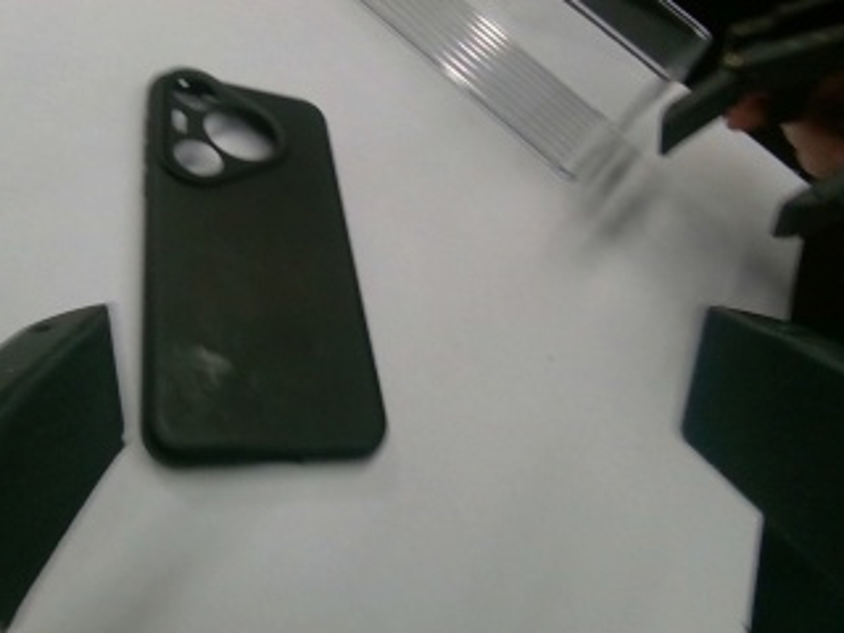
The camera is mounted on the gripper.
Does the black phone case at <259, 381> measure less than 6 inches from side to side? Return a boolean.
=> True
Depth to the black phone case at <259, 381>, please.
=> 180 millimetres
